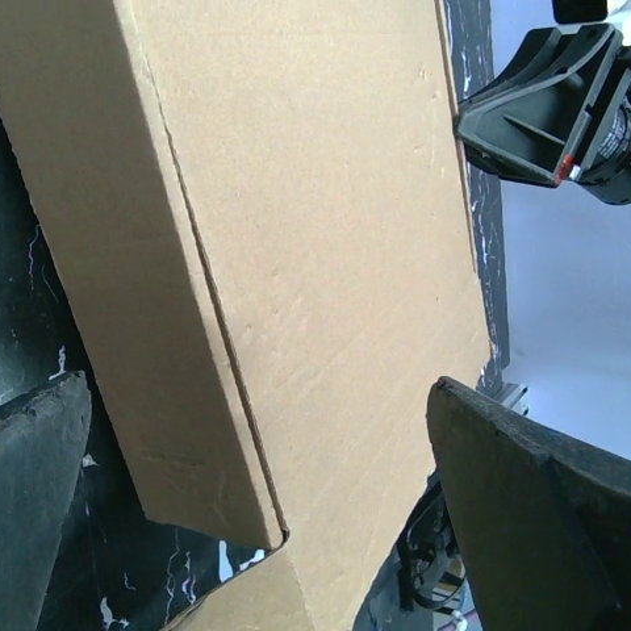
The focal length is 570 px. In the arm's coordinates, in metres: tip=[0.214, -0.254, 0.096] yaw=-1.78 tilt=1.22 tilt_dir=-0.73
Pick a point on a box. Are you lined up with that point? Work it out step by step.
Box: at (232, 130)
Spot straight below the gripper: (186, 385)
Offset right in the picture ≈ 0.005 m
Offset up in the picture ≈ 0.075 m
Picture right, in the arm's axes = (cos(yaw), sin(yaw)) = (cos(-1.78), sin(-1.78)) = (-0.208, -0.978)
Picture up, in the arm's axes = (-sin(yaw), cos(yaw)) = (0.978, -0.208)
Move = offset right × picture right + offset up × picture up = 0.005 × (-0.208, -0.978) + 0.075 × (0.978, -0.208) = (0.072, -0.020) m
Goal = tip + move = (0.214, -0.254) + (0.072, -0.020) = (0.286, -0.274) m
Length of the move = √(0.072² + (-0.020)²) = 0.075 m
Lined up (within 0.02 m)? 0.075 ≥ 0.02, so no
